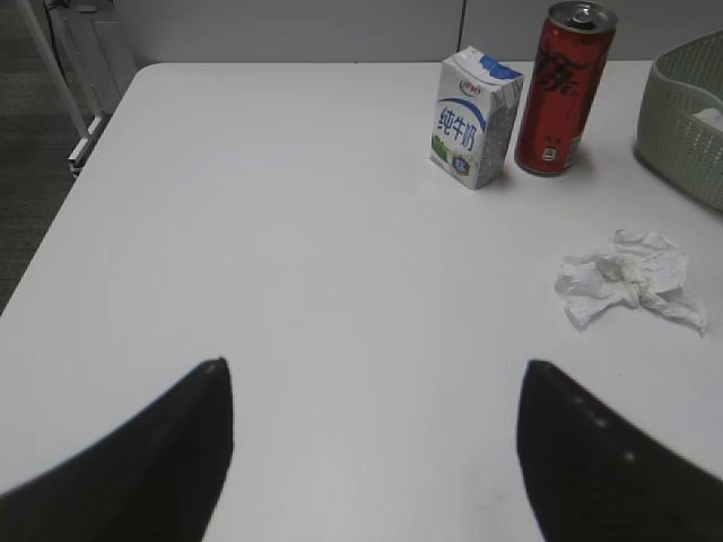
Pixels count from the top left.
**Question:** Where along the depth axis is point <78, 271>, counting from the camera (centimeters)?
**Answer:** 44.5 centimeters.

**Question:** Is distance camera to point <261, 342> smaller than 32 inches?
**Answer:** Yes.

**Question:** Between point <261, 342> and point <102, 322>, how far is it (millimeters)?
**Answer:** 120 millimeters.

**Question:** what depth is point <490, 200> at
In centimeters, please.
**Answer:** 50.9 centimeters.

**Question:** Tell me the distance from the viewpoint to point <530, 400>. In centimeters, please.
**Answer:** 11.1 centimeters.

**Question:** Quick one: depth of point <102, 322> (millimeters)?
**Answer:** 411 millimeters.

